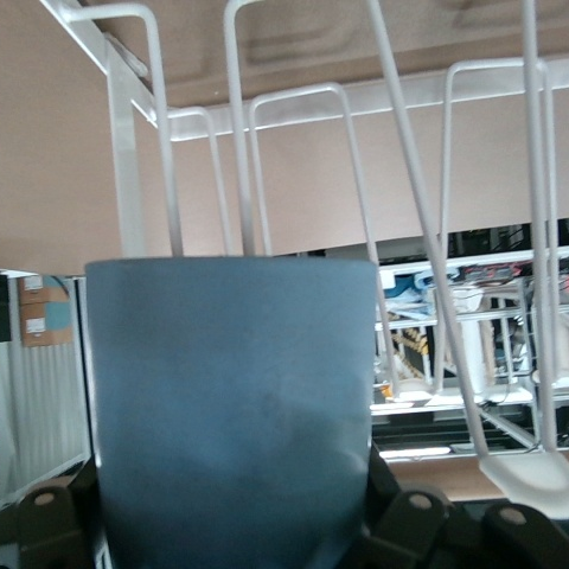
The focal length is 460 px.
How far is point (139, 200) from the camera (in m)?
0.18
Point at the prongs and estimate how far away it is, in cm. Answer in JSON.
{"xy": [243, 154], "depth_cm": 13.8}
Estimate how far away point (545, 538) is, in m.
0.10
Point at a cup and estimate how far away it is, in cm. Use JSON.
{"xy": [231, 402], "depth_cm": 8.6}
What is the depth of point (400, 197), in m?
0.48
